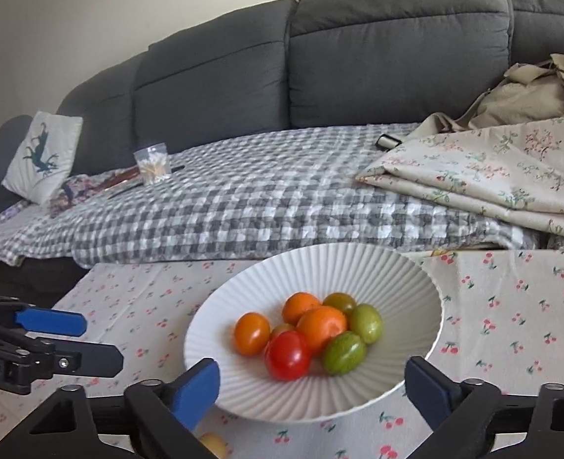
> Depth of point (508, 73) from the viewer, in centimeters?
60cm
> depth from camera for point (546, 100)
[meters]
0.46m
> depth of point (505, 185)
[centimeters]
39cm
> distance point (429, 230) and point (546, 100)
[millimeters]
361mm
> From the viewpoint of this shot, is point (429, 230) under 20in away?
yes
